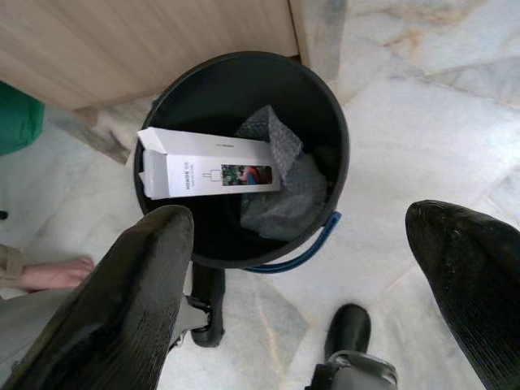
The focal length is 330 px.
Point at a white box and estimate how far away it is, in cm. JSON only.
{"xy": [184, 164], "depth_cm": 46.1}
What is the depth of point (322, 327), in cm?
60.7
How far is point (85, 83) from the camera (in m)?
0.660
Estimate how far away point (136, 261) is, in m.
0.066
